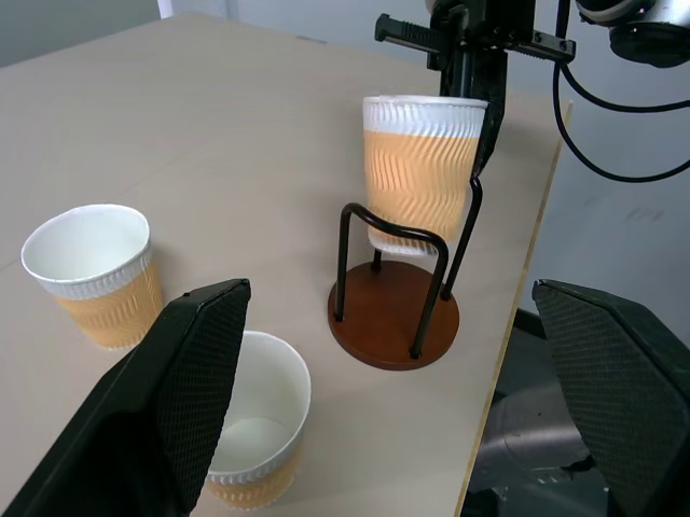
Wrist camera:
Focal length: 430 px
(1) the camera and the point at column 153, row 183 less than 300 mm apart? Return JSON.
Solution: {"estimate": false}
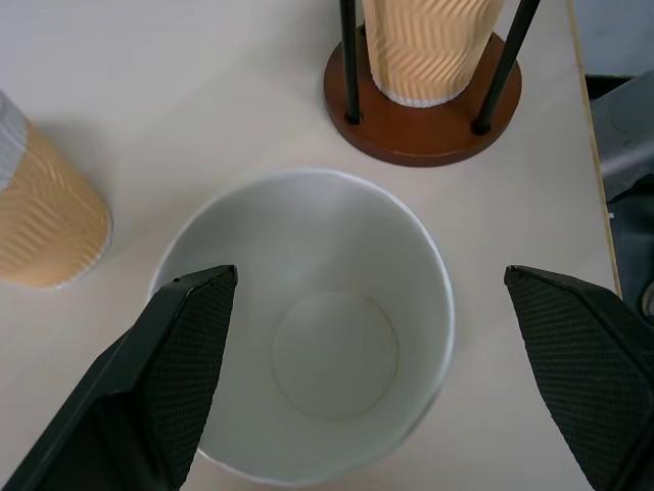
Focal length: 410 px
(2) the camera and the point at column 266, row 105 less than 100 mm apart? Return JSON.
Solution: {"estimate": false}
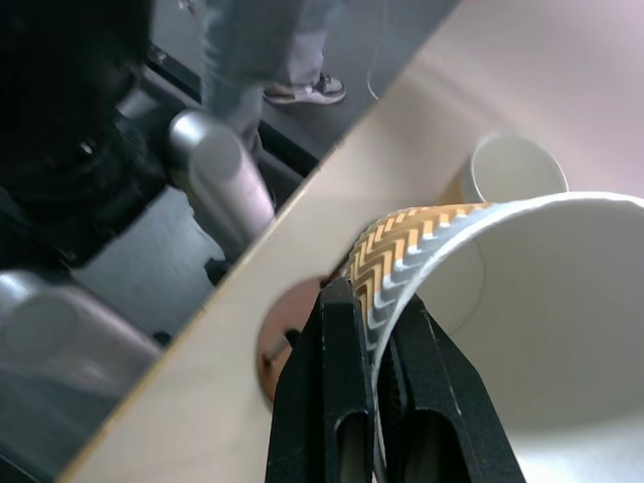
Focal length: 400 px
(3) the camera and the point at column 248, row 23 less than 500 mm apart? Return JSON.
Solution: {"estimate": false}
